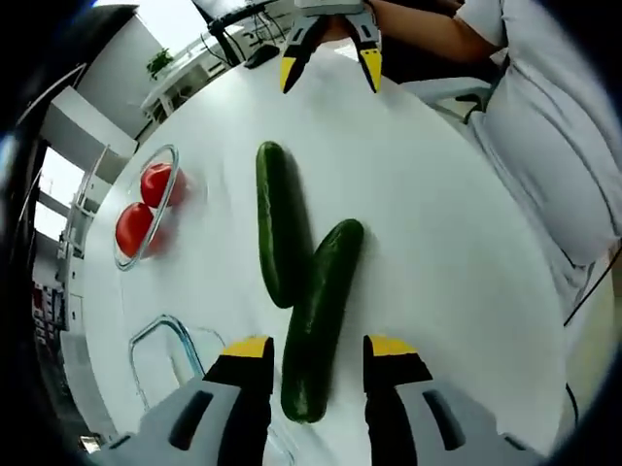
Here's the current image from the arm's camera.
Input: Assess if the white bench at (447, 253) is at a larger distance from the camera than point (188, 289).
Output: No.
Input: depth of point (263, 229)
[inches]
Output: 5.9
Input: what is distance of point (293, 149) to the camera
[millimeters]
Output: 206
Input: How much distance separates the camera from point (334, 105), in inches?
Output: 8.4
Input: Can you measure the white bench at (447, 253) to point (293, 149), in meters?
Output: 0.178
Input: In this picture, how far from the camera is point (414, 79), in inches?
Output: 11.9
